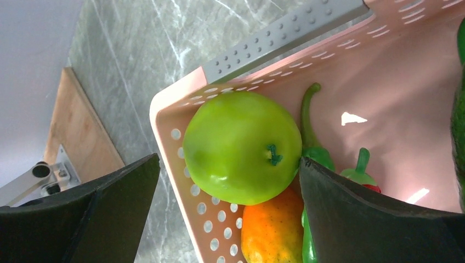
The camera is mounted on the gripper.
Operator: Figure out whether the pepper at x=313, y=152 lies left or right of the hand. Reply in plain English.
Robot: Pretty sure it's right.
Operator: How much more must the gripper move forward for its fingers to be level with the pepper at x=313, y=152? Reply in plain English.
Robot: Something like 0.012 meters.
